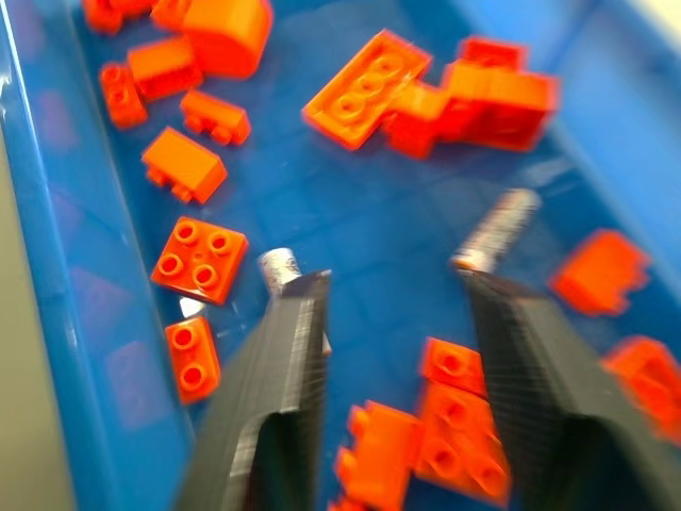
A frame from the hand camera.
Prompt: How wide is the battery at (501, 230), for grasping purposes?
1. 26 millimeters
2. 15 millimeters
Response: 2

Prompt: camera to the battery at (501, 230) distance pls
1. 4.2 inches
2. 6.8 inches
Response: 2

